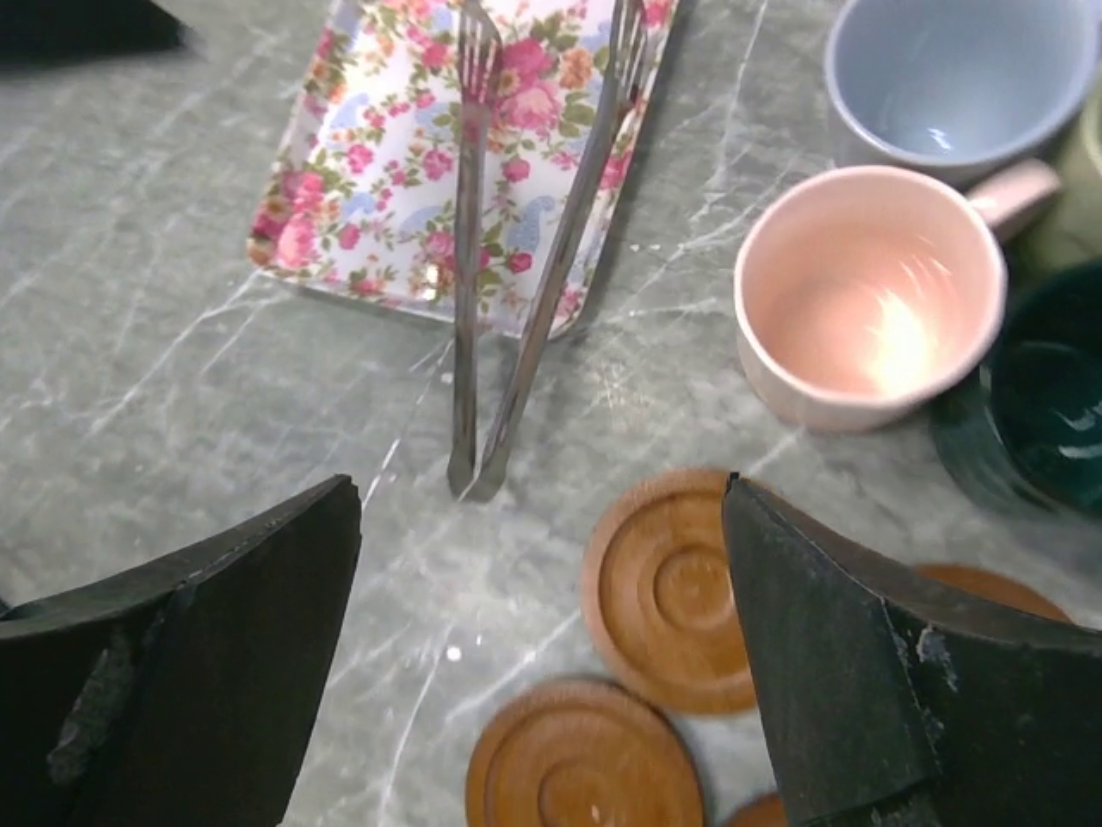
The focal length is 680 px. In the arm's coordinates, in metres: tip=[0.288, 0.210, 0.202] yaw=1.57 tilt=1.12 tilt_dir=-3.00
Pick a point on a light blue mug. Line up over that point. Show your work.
Light blue mug: pixel (951, 90)
Where the gripper would land: (662, 531)
Error right in the image ≈ 0.134 m
Error up in the image ≈ 0.181 m
Image right, in the arm's axes = (cos(yaw), sin(yaw)) = (cos(1.57), sin(1.57)) = (0.001, 1.000)
Image up, in the arm's axes = (-sin(yaw), cos(yaw)) = (-1.000, 0.001)
Move = error right × image right + error up × image up = 0.134 × (0.001, 1.000) + 0.181 × (-1.000, 0.001) = (-0.181, 0.134) m
Target = tip + move = (0.288, 0.210) + (-0.181, 0.134) = (0.107, 0.344) m
Distance to move = √((-0.181)² + 0.134²) = 0.225 m
Lined up before moving (within 0.02 m)? 0.225 ≥ 0.02, so no
